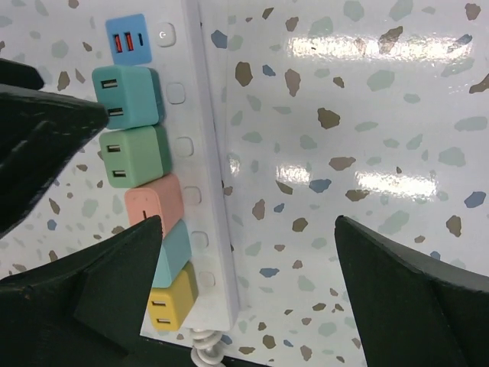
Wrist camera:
Operator: From the camera's view, which way would the teal plug at pixel <127, 91> have to be slid to move it toward the gripper, right or left?
Robot: Right.
Operator: To push the teal plug at pixel <127, 91> toward the gripper, which side of it should your hand go on, right or left, as seen from the camera?
Robot: Left.
Operator: Would a rightward sideways sweep of the gripper, in the camera's view, be the direction that could clip the yellow plug at pixel <170, 305>?
Robot: No.
Operator: Between saying the yellow plug at pixel <170, 305> is on the photo's right and saying it is on the photo's left, which is the mistake, the first or the second?
Robot: The first.
